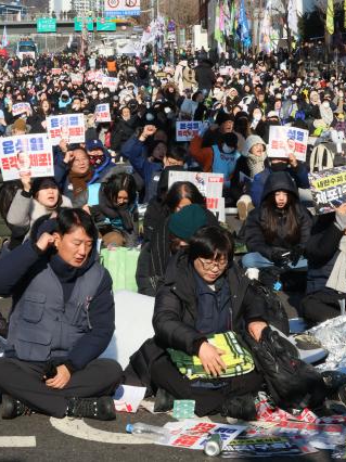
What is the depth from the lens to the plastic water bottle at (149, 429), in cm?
660.5
